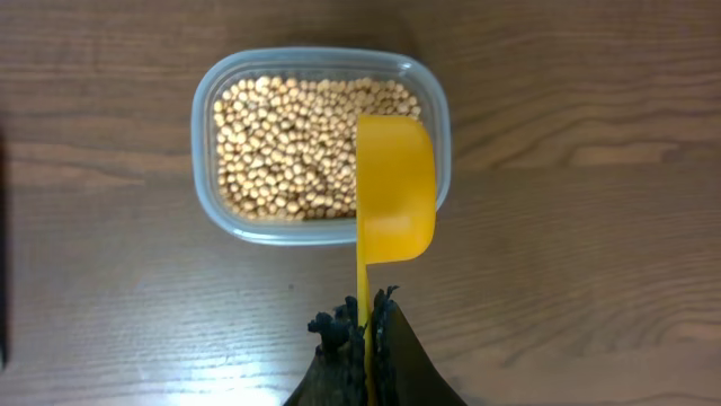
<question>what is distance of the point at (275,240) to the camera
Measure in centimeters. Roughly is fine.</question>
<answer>23 cm</answer>
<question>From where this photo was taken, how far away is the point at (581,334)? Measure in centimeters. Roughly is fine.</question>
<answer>34 cm</answer>
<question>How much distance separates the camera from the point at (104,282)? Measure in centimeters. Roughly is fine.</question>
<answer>27 cm</answer>
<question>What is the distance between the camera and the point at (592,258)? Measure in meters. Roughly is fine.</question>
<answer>0.35 m</answer>
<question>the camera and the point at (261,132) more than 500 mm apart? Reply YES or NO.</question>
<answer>NO</answer>
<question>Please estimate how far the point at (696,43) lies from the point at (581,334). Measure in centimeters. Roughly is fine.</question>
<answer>31 cm</answer>
